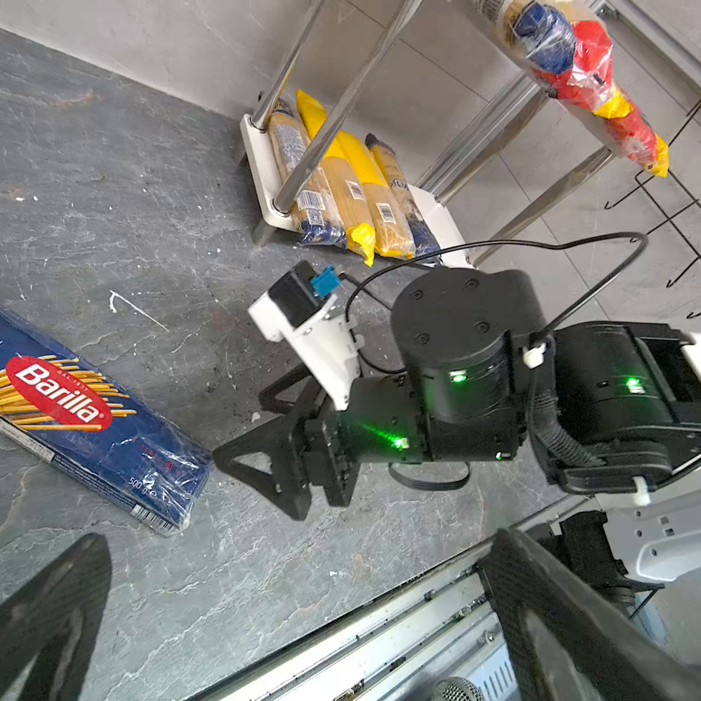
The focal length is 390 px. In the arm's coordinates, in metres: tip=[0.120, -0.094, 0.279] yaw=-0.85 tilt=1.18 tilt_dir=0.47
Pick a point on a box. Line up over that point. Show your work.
Box: pixel (33, 395)
Going straight down, the gripper lands at: (101, 620)
Error right in the image ≈ -0.087 m
Error up in the image ≈ 0.123 m
Image right, in the arm's axes = (cos(yaw), sin(yaw)) = (cos(-0.85), sin(-0.85)) = (0.660, -0.751)
Image up, in the arm's axes = (-sin(yaw), cos(yaw)) = (0.751, 0.660)
Move = error right × image right + error up × image up = -0.087 × (0.660, -0.751) + 0.123 × (0.751, 0.660) = (0.035, 0.147) m
Goal = tip + move = (0.120, -0.094) + (0.035, 0.147) = (0.155, 0.053) m
Length of the move = √(0.035² + 0.147²) = 0.151 m
Lined up already (within 0.02 m)? 0.151 ≥ 0.02, so no
